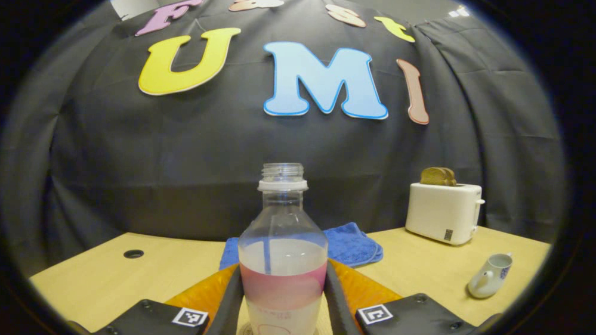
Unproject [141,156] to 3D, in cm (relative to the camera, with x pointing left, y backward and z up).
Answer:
(39.4, -36.4, 4.1)

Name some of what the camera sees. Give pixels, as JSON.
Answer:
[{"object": "water bottle", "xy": [284, 248]}]

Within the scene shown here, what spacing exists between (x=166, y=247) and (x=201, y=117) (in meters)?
0.372

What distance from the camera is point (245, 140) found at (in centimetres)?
43.4

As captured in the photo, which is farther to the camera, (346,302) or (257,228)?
(257,228)

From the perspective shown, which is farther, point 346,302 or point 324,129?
point 324,129

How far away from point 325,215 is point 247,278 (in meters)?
0.383

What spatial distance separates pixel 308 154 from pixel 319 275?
37.4cm

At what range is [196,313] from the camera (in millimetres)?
53

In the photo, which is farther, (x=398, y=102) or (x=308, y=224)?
(x=398, y=102)

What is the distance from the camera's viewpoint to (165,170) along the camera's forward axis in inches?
15.02

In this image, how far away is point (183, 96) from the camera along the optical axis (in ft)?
1.317

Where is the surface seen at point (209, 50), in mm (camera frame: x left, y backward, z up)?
(247, -423, 407)

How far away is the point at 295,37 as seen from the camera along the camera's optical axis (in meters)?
0.478

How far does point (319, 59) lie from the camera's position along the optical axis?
0.483 metres

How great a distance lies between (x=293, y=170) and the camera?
11.8cm

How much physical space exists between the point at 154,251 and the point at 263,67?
0.595m

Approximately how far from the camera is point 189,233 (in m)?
0.395
